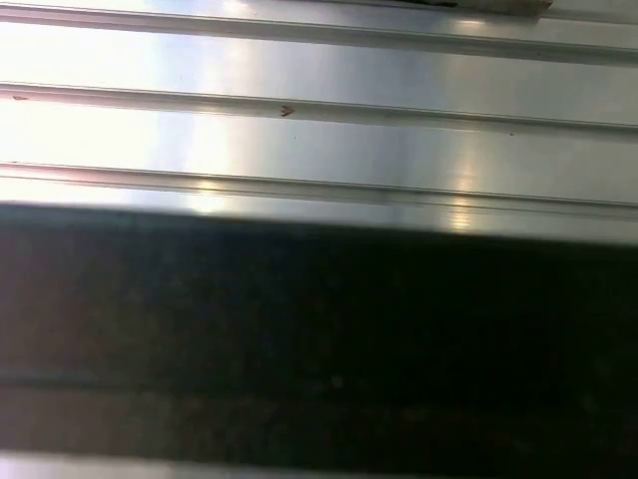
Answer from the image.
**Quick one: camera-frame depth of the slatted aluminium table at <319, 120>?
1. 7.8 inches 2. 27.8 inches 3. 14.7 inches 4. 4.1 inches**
1

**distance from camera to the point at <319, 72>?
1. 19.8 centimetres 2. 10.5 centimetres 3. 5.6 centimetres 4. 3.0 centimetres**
1

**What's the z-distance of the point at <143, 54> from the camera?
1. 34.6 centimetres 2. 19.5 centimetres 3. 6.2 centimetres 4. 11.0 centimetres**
2

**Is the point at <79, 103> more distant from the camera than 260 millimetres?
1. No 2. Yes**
1

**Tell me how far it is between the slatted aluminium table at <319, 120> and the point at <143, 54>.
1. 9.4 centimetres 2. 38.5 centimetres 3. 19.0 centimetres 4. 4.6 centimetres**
1

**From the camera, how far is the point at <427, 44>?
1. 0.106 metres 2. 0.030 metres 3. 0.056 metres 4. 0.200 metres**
4

